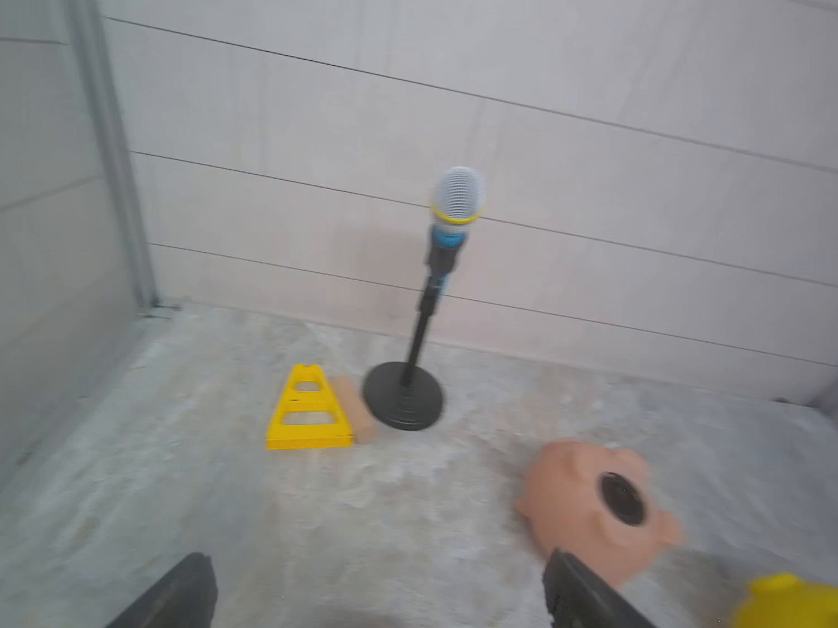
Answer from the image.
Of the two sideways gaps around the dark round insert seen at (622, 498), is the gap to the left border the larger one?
Yes.
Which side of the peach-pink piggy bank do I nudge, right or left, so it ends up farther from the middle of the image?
Left.
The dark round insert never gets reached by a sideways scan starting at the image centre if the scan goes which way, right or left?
Left.
